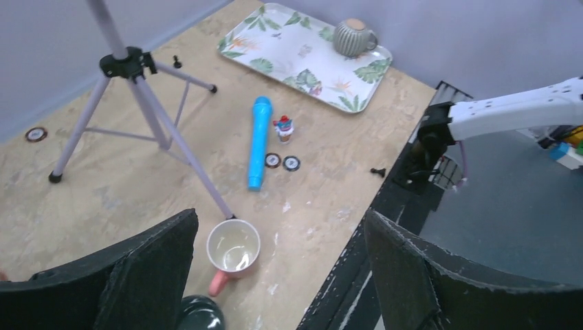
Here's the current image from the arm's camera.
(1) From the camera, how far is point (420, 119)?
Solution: 77.6 cm.
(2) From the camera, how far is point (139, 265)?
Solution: 9.1 cm.
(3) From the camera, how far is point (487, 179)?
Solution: 69.0 cm.
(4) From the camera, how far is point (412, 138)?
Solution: 73.9 cm.
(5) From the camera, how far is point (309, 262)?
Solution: 55.4 cm.
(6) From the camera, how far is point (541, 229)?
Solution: 63.6 cm.
